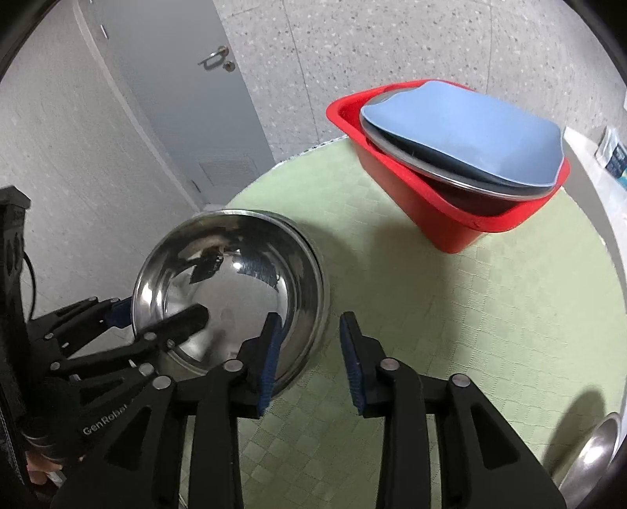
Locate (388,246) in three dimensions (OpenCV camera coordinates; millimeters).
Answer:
(70, -11, 205)

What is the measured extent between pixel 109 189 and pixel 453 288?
1558mm

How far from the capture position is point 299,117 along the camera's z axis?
2.566ft

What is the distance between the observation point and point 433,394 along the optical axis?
0.062m

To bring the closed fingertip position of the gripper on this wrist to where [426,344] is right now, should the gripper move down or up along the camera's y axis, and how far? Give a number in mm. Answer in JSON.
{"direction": "down", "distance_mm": 27}

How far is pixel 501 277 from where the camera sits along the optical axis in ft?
0.538

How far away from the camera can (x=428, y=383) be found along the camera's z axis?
0.221ft

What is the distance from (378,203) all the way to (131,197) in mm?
1515

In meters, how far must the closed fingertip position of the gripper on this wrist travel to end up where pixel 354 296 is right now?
0.070

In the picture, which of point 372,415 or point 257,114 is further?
point 257,114

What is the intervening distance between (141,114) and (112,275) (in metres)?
0.987

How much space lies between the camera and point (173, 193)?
1.459 meters

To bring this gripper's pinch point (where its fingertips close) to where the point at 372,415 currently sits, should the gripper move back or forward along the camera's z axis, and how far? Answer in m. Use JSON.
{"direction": "back", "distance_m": 0.065}

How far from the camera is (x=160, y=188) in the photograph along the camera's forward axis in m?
1.344

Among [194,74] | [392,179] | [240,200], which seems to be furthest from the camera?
[194,74]

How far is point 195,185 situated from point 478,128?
67.43 inches

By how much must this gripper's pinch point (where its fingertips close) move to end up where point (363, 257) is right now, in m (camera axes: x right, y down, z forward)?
(0.045, -0.038, 0.077)

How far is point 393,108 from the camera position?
187 mm

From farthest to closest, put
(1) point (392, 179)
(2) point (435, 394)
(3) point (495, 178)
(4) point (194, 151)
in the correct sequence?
1. (4) point (194, 151)
2. (1) point (392, 179)
3. (3) point (495, 178)
4. (2) point (435, 394)

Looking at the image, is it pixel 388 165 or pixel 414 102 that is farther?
pixel 414 102

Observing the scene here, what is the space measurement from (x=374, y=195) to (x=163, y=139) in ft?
4.916

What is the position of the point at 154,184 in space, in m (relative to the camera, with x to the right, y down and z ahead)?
(-1.007, -0.481, 1.290)

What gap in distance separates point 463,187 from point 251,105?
38.74 inches

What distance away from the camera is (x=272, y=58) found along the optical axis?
584mm

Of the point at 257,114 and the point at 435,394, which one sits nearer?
the point at 435,394

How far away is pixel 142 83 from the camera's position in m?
0.786

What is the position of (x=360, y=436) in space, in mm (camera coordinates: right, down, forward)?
(36, 125, 134)
